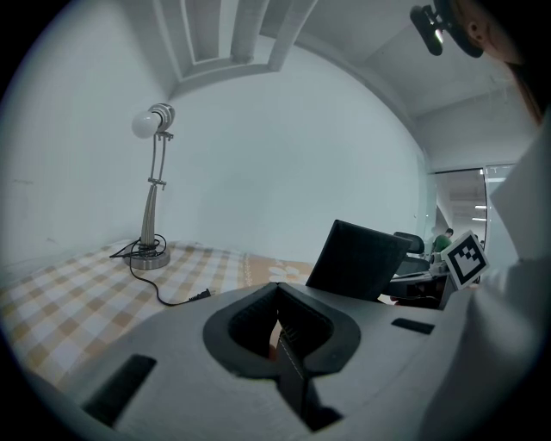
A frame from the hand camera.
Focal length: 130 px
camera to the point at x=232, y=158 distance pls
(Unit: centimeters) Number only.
53.4
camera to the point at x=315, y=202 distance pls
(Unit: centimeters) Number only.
65.8
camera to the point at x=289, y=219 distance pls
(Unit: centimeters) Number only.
62.4
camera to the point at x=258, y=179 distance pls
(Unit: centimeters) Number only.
57.2
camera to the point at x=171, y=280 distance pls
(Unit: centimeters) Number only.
26.4
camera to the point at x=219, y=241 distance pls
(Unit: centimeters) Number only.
54.5
